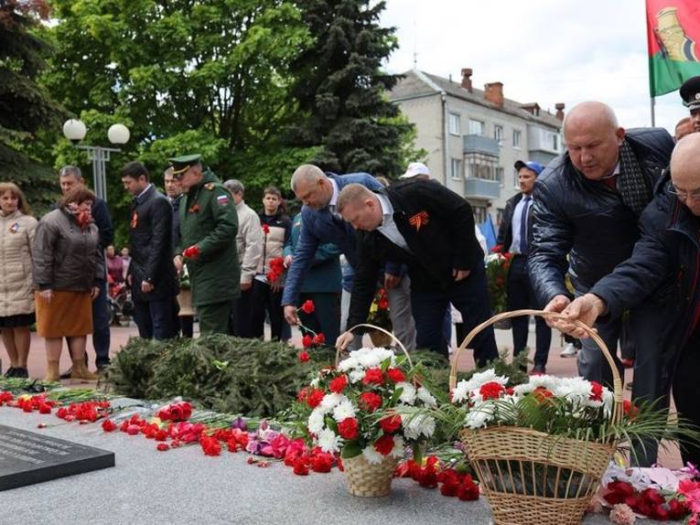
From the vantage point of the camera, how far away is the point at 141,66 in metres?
23.0

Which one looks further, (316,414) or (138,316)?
(138,316)

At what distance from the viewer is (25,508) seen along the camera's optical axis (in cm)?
338

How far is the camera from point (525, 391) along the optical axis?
108 inches

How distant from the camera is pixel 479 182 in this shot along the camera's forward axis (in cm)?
4393

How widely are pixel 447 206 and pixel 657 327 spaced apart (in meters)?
2.08

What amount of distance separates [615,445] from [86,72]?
2343 cm

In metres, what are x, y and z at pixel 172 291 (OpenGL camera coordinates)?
(-1.50, -0.24, -7.34)

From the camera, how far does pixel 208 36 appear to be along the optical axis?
2397cm

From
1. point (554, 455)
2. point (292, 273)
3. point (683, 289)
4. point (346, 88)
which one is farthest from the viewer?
point (346, 88)

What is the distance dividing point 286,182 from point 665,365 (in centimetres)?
1970

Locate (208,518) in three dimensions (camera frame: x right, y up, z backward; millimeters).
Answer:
(-514, -927, -3142)

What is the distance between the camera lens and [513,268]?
24.5ft

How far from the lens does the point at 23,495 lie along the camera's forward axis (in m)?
3.57

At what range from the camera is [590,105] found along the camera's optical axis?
3419 mm

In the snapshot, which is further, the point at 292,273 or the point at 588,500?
the point at 292,273

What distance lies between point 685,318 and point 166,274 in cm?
487

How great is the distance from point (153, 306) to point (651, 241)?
493 centimetres

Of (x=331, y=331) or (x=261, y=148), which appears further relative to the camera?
(x=261, y=148)

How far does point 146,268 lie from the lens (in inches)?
283

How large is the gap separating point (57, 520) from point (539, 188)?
2.38 m

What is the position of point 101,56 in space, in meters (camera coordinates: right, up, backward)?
(-6.84, 5.67, -23.91)

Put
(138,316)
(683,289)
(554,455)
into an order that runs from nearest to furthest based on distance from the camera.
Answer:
1. (554,455)
2. (683,289)
3. (138,316)
